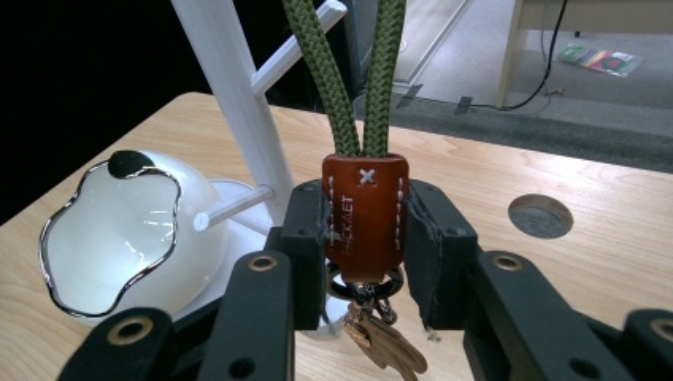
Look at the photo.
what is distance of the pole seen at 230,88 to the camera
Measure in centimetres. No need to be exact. Roughly 14 cm.
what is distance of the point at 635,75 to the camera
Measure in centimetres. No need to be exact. Roughly 142 cm.
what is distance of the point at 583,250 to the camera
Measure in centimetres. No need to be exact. Roughly 27 cm.
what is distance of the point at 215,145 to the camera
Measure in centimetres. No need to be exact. Roughly 45 cm.
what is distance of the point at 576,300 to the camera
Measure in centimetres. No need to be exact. Roughly 24 cm.
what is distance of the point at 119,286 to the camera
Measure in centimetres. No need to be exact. Roughly 29 cm.
